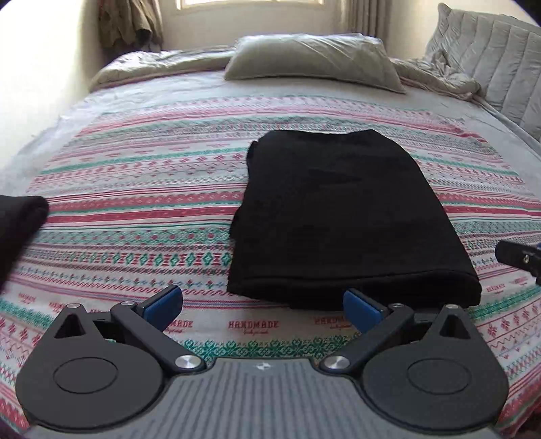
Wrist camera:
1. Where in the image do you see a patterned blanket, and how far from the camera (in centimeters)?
(142, 189), 30.6cm
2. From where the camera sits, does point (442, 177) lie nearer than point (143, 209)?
No
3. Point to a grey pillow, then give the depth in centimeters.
(314, 61), 68.2cm
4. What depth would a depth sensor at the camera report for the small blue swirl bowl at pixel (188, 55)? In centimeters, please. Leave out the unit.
No small blue swirl bowl in this image
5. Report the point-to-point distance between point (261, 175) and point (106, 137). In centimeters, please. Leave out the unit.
38.3
